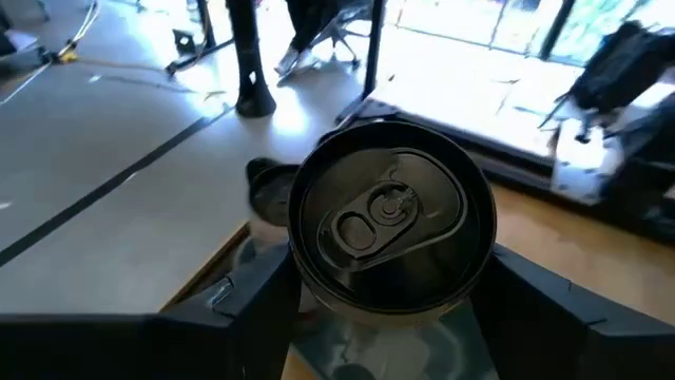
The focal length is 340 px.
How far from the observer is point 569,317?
0.061 metres

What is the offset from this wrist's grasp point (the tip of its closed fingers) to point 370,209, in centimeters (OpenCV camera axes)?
(-0.2, -1.5, -1.4)

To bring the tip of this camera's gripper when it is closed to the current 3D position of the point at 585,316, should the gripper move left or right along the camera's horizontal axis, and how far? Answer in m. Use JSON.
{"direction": "right", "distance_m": 0.033}

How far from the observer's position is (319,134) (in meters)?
1.928

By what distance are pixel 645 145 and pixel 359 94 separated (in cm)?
200.6

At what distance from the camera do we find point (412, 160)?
0.100m

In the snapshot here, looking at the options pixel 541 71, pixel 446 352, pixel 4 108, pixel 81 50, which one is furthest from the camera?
pixel 81 50

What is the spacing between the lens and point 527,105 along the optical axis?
0.616 m

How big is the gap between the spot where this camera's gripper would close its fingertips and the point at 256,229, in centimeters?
11.9

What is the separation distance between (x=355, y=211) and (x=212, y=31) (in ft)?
9.455

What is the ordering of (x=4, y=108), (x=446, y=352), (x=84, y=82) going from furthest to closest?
(x=84, y=82) > (x=4, y=108) > (x=446, y=352)

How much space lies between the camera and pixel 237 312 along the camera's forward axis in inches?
2.49

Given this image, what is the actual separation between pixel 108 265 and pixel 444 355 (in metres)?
1.395

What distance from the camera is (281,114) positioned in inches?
80.76

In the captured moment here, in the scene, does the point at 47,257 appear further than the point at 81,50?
No

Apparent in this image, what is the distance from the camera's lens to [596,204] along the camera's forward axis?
419 mm

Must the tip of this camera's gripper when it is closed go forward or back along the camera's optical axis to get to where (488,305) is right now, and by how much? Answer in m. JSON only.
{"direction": "back", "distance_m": 0.021}

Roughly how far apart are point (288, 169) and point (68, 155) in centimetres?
200.7

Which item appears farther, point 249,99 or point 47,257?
point 249,99

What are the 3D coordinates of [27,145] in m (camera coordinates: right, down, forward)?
(-1.617, -0.250, 1.747)

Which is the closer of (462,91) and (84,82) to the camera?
(462,91)

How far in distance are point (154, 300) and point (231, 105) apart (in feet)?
4.219

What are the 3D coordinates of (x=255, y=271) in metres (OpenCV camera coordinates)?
(-0.020, 0.018, 0.080)

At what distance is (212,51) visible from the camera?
8.452 feet

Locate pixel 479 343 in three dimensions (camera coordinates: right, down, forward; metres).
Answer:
(0.128, 0.138, 0.311)

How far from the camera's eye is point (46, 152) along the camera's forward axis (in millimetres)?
1715
